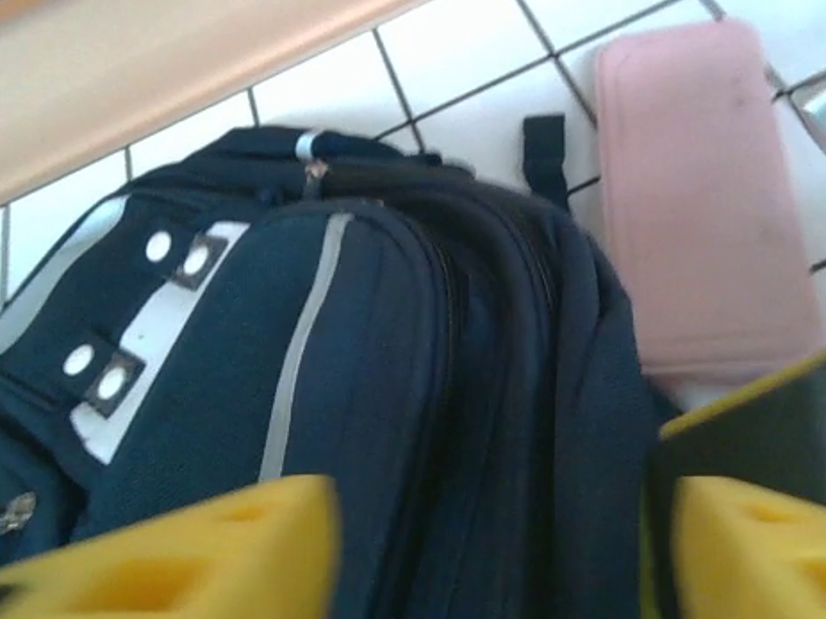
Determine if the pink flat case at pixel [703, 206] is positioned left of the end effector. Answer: no
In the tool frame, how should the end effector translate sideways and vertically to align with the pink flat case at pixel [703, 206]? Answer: right by 3.8 inches, down by 2.3 inches
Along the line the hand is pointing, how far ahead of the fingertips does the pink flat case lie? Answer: approx. 9.7 inches
